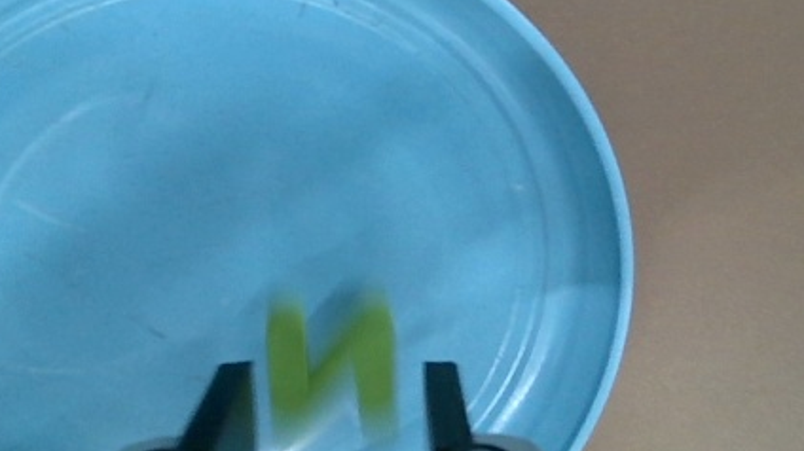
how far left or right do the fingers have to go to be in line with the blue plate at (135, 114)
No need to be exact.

left: 5 cm

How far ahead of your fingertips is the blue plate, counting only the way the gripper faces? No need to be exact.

1 cm

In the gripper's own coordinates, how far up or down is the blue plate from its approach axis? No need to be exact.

up: 6 cm

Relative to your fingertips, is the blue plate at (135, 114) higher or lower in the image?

higher

